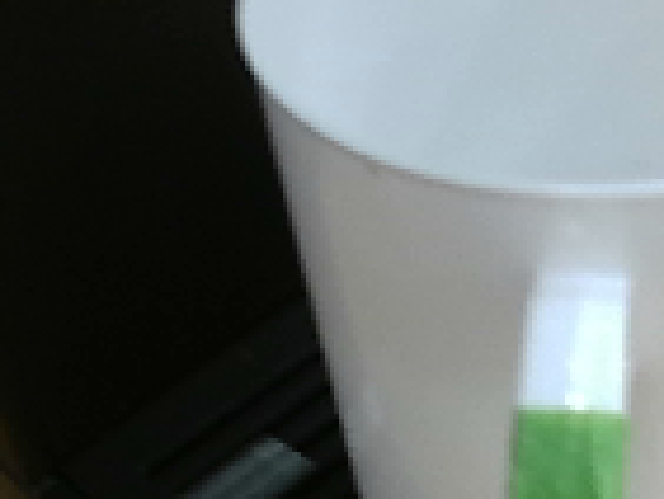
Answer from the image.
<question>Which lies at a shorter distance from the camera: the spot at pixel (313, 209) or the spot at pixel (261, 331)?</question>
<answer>spot at pixel (313, 209)</answer>
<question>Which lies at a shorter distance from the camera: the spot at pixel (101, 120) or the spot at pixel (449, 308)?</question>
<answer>spot at pixel (449, 308)</answer>
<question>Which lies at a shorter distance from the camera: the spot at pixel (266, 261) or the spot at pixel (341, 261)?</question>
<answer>spot at pixel (341, 261)</answer>
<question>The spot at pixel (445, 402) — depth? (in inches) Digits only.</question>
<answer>5.5</answer>
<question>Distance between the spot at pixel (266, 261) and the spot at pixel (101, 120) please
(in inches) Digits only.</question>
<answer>1.7</answer>
